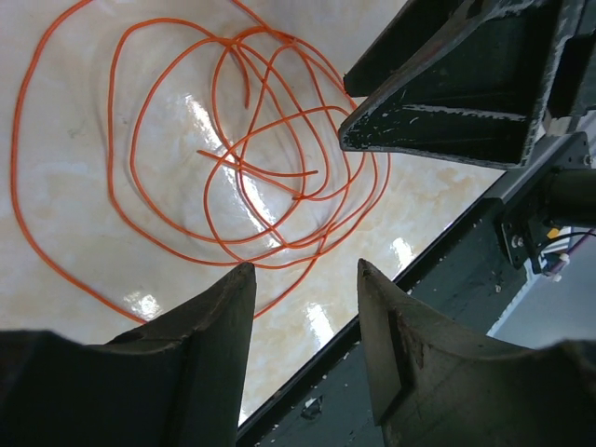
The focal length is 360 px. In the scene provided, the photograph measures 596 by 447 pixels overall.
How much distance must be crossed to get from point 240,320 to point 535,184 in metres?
0.385

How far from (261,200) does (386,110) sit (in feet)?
0.324

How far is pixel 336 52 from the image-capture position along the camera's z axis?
0.239 meters

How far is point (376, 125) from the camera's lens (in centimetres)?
15.9

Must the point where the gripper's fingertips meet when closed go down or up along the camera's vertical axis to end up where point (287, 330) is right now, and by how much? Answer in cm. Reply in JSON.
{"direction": "down", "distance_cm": 5.2}

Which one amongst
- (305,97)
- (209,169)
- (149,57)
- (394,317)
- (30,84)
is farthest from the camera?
(305,97)

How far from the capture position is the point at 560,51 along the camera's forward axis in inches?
4.47

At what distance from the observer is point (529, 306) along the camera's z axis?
0.423m

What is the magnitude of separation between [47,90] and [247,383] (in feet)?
0.637

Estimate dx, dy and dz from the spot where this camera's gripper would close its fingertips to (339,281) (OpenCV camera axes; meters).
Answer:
(0.026, 0.023, 0.116)

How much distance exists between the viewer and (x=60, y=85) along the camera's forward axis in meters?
0.162

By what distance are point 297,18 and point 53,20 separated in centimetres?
12.9

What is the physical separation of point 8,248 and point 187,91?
11.1 centimetres

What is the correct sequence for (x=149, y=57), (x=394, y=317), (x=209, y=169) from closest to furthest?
1. (x=394, y=317)
2. (x=149, y=57)
3. (x=209, y=169)

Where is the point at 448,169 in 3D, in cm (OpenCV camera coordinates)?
(12.7, -4.7, 31.7)

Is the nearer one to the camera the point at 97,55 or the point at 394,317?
the point at 394,317

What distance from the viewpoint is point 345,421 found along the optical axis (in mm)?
280

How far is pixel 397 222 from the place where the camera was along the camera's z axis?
29.0cm

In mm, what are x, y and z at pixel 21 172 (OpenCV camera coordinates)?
(-124, -23, 158)

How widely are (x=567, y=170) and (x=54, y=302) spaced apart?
1.527 feet

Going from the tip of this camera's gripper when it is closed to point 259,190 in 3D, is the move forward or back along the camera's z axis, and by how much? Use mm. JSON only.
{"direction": "forward", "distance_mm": 72}

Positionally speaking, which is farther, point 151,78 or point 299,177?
point 299,177

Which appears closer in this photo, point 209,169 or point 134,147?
point 134,147

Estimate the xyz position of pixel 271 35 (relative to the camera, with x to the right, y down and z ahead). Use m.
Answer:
(-0.018, -0.111, 0.213)

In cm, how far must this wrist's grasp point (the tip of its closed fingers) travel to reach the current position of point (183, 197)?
8.8

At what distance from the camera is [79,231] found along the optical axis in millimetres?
173

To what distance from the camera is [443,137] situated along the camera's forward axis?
15.7 cm
